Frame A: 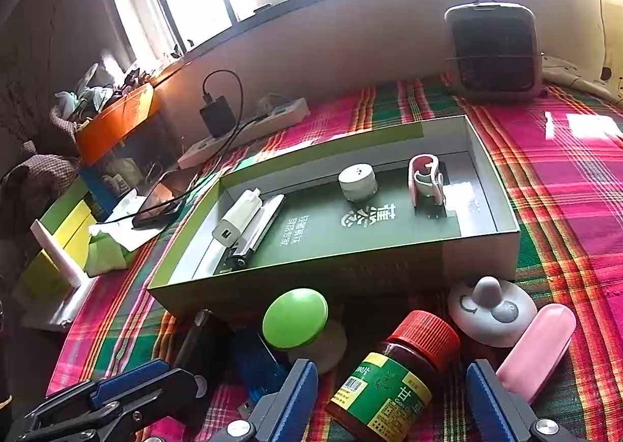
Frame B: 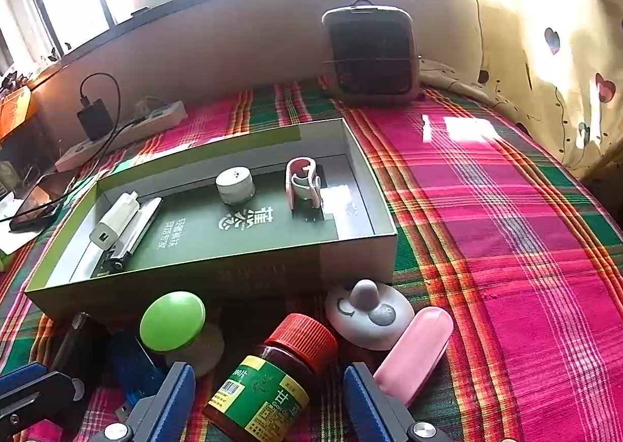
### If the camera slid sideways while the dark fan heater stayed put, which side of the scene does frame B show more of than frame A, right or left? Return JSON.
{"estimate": "right"}

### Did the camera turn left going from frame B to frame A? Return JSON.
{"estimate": "yes"}

